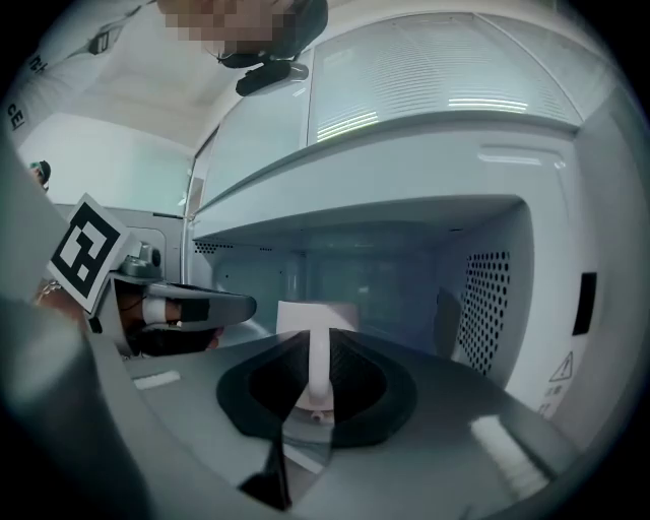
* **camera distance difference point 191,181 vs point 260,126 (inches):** 40.3
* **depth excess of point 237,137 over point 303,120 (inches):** 13.3
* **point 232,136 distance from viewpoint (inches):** 38.6
